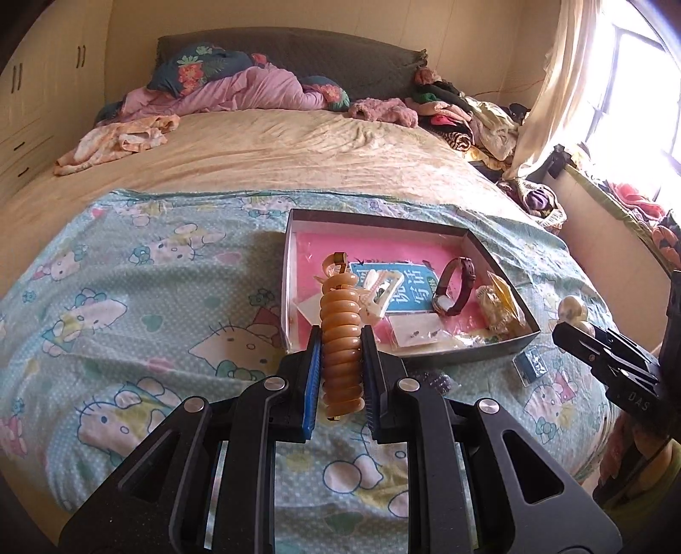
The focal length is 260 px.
Q1. The spot at pixel x=507, y=400 is how far from the camera?
a. 33.6cm b. 22.5cm c. 74.7cm d. 50.1cm
A1. b

Q2. For the log: distance between the spot at pixel x=187, y=87 and the spot at pixel x=198, y=122?
a. 82.0cm b. 25.3cm c. 37.4cm d. 55.4cm
A2. b

Q3. What is the depth value of the spot at pixel x=187, y=87?
a. 86.1cm b. 50.1cm c. 148.0cm
A3. a

Q4. How far into the scene is the spot at pixel x=140, y=304, counting from the camera?
a. 12.7cm b. 23.0cm
A4. b

Q5. please estimate depth for the spot at pixel x=494, y=177
a. 154.5cm b. 250.9cm
A5. a

Q6. please estimate depth for the spot at pixel x=536, y=340
a. 28.7cm b. 15.8cm
A6. a

Q7. Need depth of the spot at pixel x=410, y=150 from the camera.
a. 8.7cm b. 19.0cm c. 90.6cm d. 41.5cm
A7. c

